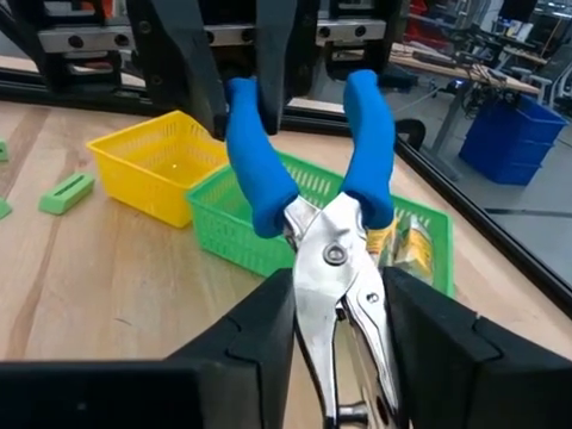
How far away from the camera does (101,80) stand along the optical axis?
20.1cm

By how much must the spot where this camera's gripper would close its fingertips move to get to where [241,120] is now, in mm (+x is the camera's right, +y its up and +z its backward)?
(-29, 50, -19)

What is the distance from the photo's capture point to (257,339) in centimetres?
6.5

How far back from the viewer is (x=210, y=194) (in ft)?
1.20

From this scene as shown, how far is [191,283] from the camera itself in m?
0.32

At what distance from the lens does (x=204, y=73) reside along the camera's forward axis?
0.14 m

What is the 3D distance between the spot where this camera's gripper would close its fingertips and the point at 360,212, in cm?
2.1

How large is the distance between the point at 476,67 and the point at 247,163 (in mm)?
3026

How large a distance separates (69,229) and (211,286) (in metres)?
0.14

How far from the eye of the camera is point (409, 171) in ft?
2.10

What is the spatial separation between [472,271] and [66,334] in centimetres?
39.7

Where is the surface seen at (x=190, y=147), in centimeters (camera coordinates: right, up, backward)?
(-12.0, 8.5, -49.0)

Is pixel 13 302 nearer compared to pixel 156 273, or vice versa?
pixel 13 302

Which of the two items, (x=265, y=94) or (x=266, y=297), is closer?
(x=266, y=297)

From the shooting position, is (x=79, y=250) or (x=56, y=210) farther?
(x=56, y=210)

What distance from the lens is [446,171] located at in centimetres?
298.3

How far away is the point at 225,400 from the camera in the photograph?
4.4 centimetres

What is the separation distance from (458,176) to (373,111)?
10.318ft

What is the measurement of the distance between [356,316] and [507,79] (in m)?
3.18

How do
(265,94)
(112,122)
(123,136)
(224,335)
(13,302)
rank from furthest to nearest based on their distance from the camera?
(112,122) > (123,136) > (13,302) > (265,94) > (224,335)

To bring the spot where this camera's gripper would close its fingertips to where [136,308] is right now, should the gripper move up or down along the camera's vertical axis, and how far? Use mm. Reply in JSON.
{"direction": "down", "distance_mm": 51}

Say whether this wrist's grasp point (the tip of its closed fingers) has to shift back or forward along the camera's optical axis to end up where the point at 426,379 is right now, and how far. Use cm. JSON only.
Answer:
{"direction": "back", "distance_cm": 3.4}

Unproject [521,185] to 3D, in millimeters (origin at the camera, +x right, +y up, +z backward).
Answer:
(1959, 243, -3126)

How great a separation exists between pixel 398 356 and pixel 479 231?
0.48 metres

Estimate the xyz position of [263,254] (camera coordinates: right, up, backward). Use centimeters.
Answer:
(-1.8, -3.4, -32.9)

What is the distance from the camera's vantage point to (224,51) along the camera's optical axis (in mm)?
190

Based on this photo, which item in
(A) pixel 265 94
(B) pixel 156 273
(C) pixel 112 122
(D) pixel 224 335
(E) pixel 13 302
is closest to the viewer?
(D) pixel 224 335
